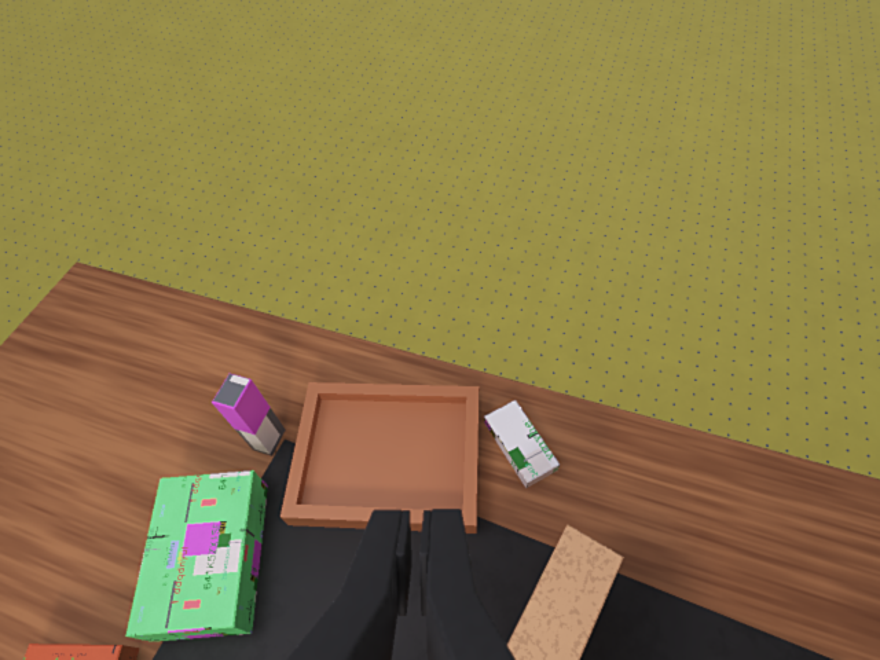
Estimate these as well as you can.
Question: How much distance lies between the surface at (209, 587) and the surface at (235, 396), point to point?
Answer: Approx. 4.4 inches.

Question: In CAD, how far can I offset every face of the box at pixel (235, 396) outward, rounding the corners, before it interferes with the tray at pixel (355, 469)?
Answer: Approx. 0.7 inches.

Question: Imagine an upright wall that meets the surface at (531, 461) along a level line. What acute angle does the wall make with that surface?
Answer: Approx. 90 degrees.

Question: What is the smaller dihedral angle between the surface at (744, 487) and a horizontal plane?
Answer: Approx. 0 degrees.

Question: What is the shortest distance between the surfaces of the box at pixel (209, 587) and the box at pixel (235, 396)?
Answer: Approx. 0.9 inches.

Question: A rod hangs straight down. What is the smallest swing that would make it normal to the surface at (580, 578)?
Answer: Approx. 0 degrees.

